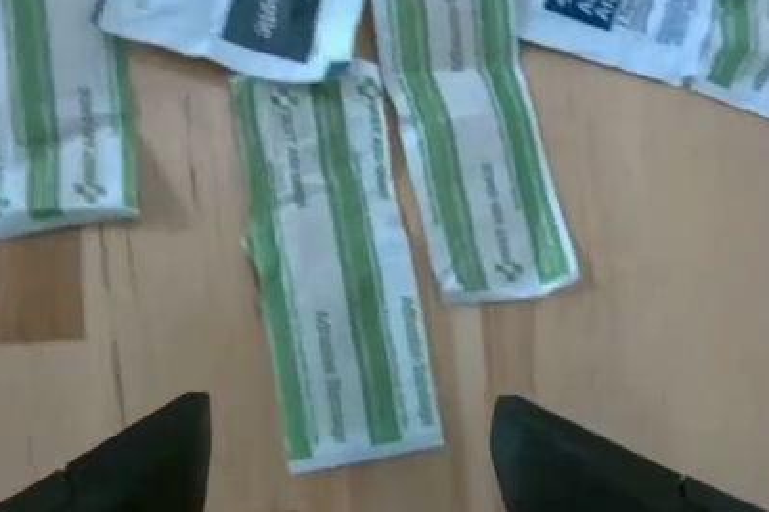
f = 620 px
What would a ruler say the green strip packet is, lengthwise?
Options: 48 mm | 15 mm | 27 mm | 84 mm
84 mm
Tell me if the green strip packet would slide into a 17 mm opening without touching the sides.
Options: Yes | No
No
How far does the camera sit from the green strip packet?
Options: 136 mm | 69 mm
136 mm
